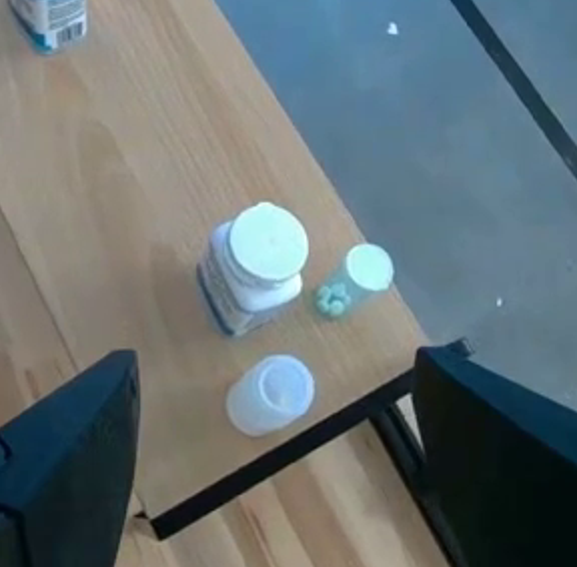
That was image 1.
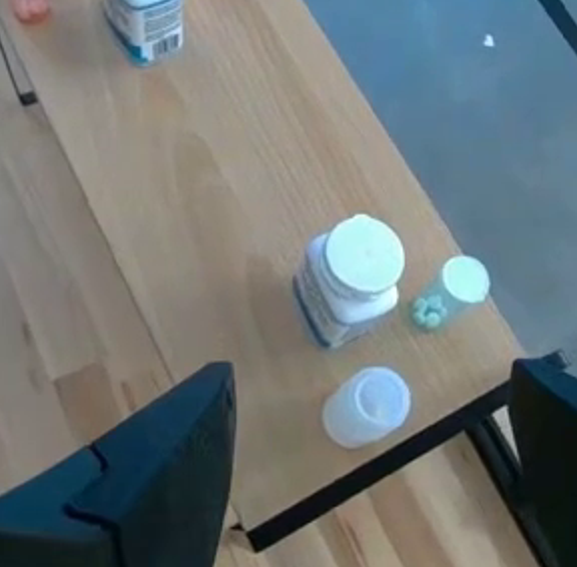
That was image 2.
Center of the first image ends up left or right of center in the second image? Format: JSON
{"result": "right"}

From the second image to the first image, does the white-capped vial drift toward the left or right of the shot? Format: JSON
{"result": "left"}

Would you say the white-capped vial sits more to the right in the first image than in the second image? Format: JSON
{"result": "no"}

